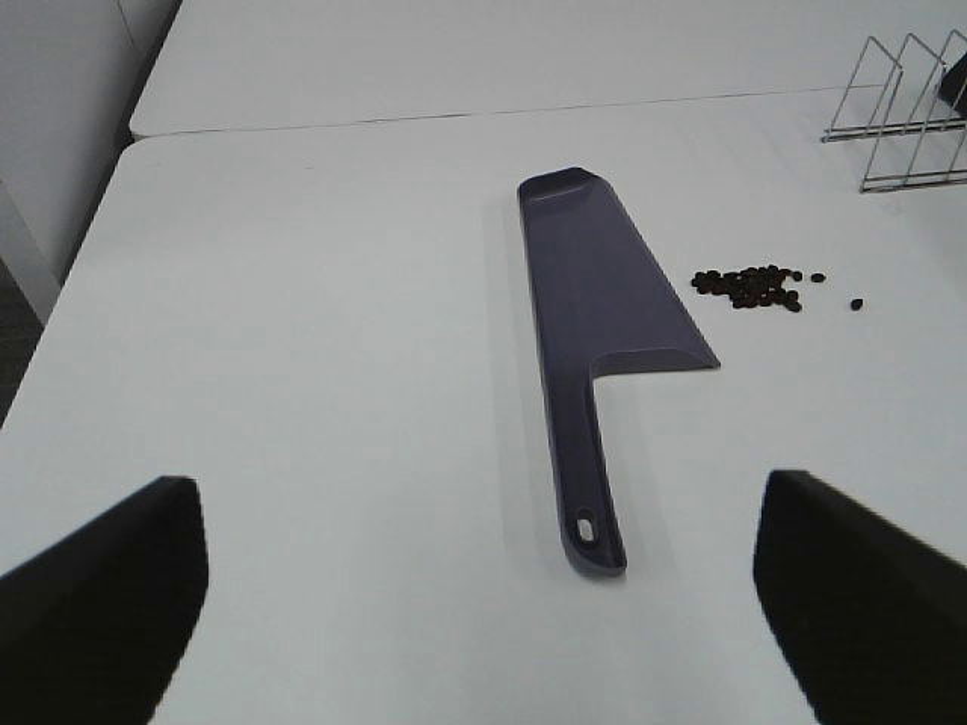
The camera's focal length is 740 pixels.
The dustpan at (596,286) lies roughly 0.43 m from the fingertips.
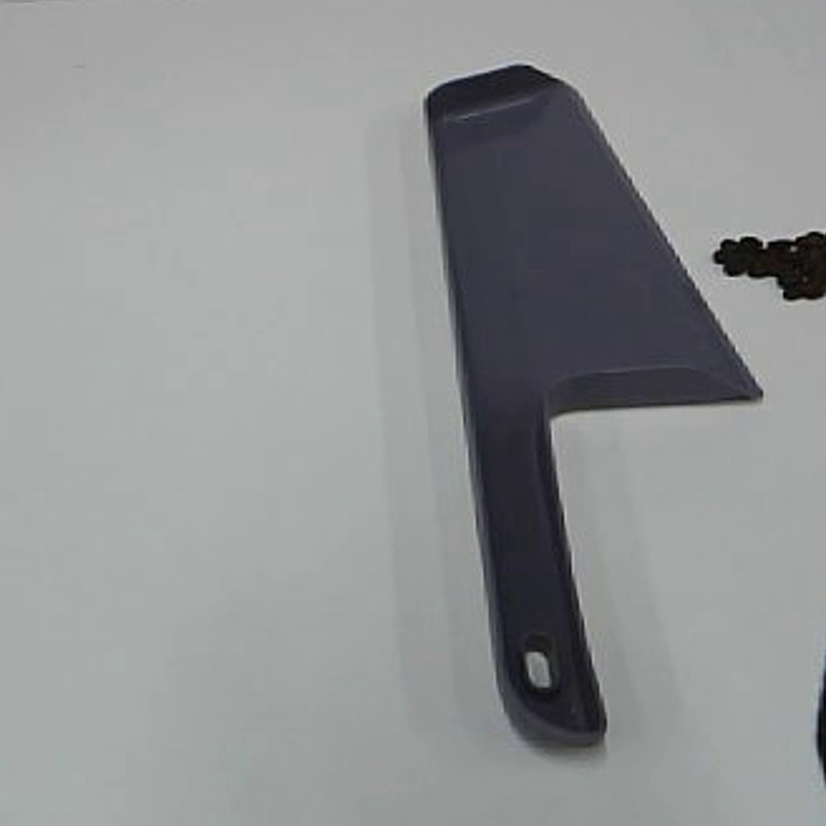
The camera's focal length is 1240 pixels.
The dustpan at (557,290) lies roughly 0.42 m from the fingertips.
